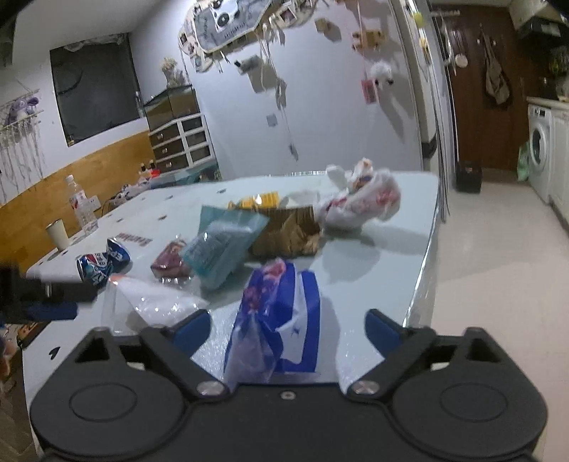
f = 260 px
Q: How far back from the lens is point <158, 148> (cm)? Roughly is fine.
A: It's roughly 136 cm from the lens.
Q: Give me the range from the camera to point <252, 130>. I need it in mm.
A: It's 1248 mm away.
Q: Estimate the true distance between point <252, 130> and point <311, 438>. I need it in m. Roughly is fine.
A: Straight line: 1.37 m.
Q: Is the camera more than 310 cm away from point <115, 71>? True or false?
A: False.
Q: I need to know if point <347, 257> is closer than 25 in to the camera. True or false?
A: True.
